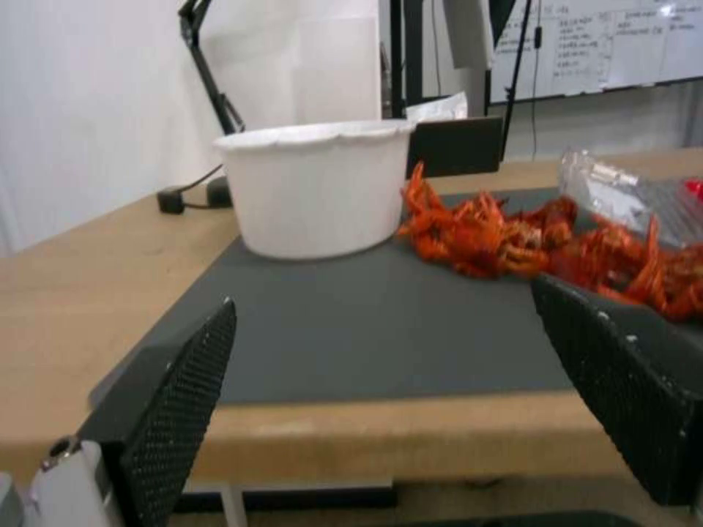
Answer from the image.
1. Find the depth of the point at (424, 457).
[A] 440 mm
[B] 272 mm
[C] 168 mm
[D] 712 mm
[C]
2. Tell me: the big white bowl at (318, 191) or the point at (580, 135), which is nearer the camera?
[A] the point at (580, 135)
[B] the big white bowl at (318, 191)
[B]
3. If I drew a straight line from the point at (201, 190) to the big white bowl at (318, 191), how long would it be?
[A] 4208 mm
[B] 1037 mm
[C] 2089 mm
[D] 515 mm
[D]
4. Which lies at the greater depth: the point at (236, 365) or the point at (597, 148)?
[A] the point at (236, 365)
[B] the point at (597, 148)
[B]
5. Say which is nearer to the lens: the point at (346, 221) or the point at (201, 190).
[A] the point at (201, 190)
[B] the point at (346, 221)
[B]
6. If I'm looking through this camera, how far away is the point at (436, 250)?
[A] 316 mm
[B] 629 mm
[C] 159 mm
[A]
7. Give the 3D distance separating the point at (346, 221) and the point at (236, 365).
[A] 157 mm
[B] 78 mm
[A]
